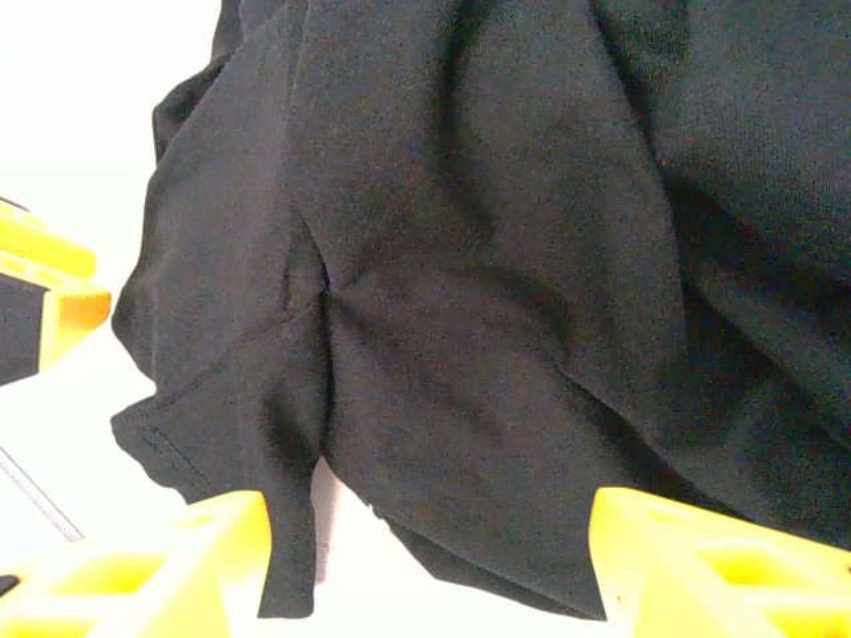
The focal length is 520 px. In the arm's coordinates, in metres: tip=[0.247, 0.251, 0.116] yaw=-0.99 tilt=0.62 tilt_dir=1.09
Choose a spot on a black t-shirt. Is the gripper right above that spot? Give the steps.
Black t-shirt: pixel (466, 265)
Spot straight below the gripper: (512, 444)
Error right in the picture ≈ -0.012 m
Error up in the picture ≈ 0.058 m
Picture right, in the arm's axes = (cos(yaw), sin(yaw)) = (cos(-0.99), sin(-0.99)) = (0.549, -0.836)
Picture up, in the arm's axes = (-sin(yaw), cos(yaw)) = (0.836, 0.549)
Move = error right × picture right + error up × picture up = -0.012 × (0.549, -0.836) + 0.058 × (0.836, 0.549) = (0.042, 0.042) m
Target = tip + move = (0.247, 0.251) + (0.042, 0.042) = (0.289, 0.293) m
Length of the move = √(0.042² + 0.042²) = 0.059 m
Lined up (within 0.02 m)? 0.059 ≥ 0.02, so no
